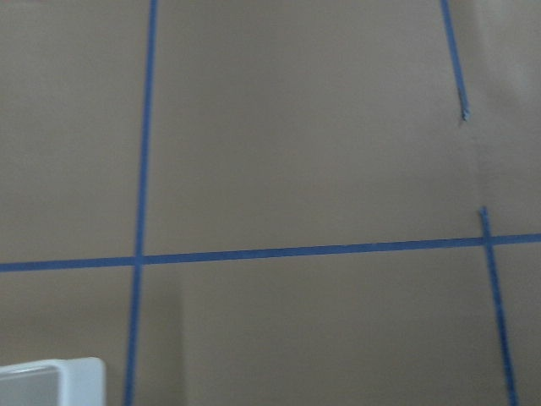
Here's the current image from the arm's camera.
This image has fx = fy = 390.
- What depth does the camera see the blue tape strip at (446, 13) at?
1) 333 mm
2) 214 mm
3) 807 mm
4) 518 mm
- 4
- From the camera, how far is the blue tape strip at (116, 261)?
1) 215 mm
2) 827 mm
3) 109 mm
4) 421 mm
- 4
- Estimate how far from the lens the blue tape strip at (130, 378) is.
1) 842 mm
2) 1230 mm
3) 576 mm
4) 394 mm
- 4
